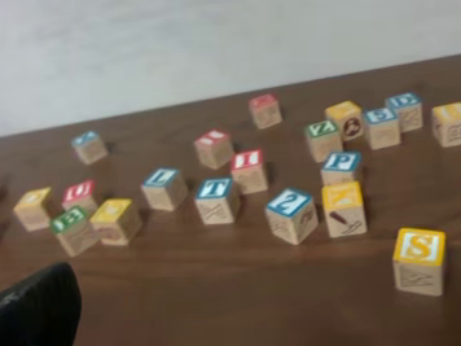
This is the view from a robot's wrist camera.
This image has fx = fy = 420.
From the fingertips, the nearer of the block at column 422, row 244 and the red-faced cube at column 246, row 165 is the block.
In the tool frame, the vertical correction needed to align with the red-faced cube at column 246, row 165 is 11.4 cm down.
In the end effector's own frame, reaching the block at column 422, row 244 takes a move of 8.9 cm right, 10.1 cm down and 15.1 cm forward.
